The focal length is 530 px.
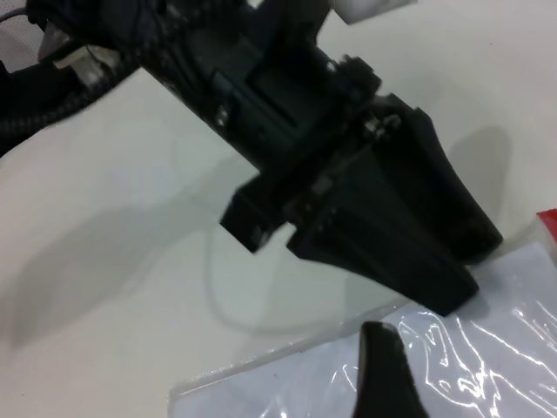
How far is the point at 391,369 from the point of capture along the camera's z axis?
0.10 meters

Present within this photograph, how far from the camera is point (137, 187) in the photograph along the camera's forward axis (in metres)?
0.49

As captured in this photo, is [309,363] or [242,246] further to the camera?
[242,246]

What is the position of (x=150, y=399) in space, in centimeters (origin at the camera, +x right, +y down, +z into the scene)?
(-7.4, 11.2, 32.2)

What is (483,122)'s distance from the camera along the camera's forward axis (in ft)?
1.12

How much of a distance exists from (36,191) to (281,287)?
0.38m

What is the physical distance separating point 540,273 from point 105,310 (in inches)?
11.57

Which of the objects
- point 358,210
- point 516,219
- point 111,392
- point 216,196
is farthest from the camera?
point 216,196

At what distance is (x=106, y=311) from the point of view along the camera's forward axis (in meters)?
0.40

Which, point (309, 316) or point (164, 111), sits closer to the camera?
point (309, 316)

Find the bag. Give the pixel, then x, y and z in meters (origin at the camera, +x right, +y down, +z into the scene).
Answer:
[486,366], at (0.096, 0.069, 0.240)

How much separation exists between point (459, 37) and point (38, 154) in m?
0.50

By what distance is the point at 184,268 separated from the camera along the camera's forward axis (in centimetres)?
38.7

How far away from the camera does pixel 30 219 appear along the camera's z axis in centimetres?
55.2

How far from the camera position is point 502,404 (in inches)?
8.91

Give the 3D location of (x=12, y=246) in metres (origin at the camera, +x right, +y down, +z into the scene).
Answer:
(-0.260, 0.032, 0.533)

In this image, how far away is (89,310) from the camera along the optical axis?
0.41 m
